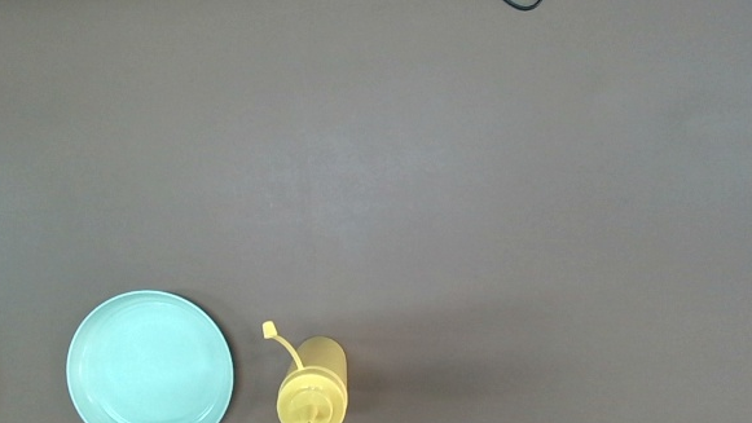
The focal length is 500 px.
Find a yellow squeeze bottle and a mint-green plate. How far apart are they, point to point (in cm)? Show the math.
Yellow squeeze bottle: pixel (313, 397), depth ≈ 43.5 cm
Mint-green plate: pixel (149, 358), depth ≈ 60.2 cm
Offset in the image plane ≈ 20.8 cm
Depth offset = 60.2 - 43.5 = 16.7 cm
Distance = √(offset in the image plane² + depth offset²) = √(20.8² + 16.7²) = 26.7 cm
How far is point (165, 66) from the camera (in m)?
0.586
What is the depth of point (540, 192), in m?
0.587
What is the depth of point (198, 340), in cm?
59.9
